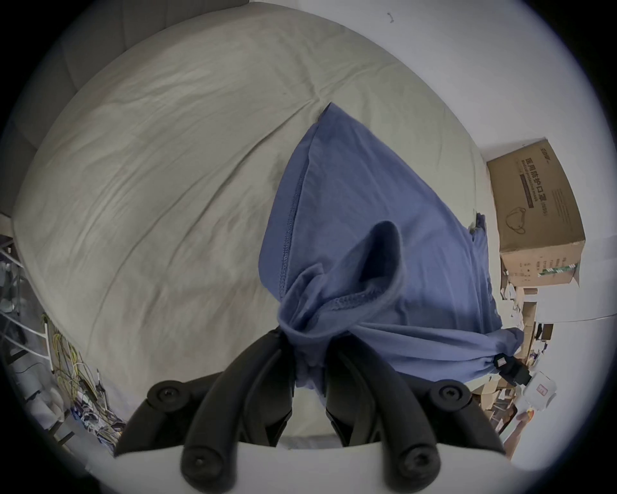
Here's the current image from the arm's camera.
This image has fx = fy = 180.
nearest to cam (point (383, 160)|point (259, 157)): Point (259, 157).
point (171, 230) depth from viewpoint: 148 millimetres.
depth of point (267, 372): 63 millimetres.
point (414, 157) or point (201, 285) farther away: Point (414, 157).
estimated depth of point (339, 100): 248 millimetres.
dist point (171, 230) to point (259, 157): 124 millimetres.
